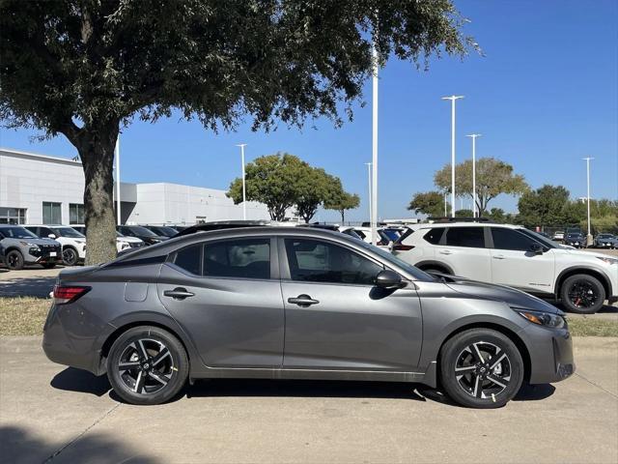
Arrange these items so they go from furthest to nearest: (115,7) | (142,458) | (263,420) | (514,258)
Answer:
(514,258)
(115,7)
(263,420)
(142,458)

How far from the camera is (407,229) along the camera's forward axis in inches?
449

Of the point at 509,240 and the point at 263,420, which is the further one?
the point at 509,240

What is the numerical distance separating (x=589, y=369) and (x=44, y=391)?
593cm

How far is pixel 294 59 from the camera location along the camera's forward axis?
9000 mm

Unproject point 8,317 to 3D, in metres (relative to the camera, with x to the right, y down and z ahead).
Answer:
(-4.53, 1.29, 8.41)

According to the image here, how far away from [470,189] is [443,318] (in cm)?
5021

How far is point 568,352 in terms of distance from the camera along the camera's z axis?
16.7 ft

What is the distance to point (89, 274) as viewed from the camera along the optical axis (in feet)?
17.3

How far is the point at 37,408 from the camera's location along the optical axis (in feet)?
16.7

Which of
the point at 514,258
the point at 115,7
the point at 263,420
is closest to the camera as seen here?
the point at 263,420

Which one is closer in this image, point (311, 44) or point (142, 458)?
point (142, 458)

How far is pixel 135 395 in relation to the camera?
504 centimetres

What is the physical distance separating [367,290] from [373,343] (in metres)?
0.47

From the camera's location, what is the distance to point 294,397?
5324 millimetres

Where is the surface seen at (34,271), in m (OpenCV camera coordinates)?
(-9.49, 1.35, 19.30)

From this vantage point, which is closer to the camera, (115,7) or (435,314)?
(435,314)

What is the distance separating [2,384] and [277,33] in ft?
19.0

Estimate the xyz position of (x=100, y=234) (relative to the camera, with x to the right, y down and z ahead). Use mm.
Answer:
(-3452, 40, 9266)

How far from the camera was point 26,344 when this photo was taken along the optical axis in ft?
23.5

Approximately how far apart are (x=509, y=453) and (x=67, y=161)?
5205 centimetres

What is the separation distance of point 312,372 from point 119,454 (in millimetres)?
1708

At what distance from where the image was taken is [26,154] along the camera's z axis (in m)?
45.8
